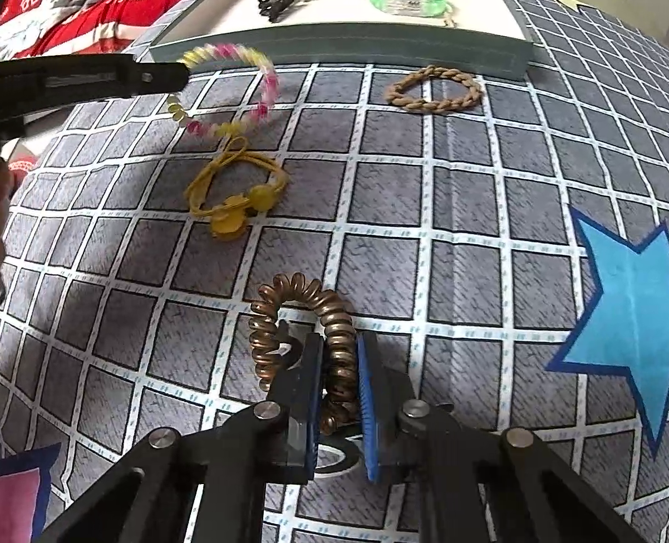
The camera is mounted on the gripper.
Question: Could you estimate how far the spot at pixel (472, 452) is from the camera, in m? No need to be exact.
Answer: The spot at pixel (472, 452) sits about 0.06 meters away.

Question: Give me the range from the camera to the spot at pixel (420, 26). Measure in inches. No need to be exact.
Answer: Close to 7 inches.

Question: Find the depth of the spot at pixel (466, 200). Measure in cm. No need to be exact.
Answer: The spot at pixel (466, 200) sits about 16 centimeters away.

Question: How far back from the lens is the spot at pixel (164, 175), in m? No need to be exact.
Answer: Its depth is about 0.18 meters.

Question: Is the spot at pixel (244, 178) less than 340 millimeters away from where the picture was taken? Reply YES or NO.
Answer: YES

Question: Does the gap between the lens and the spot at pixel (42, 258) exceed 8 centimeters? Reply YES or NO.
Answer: YES

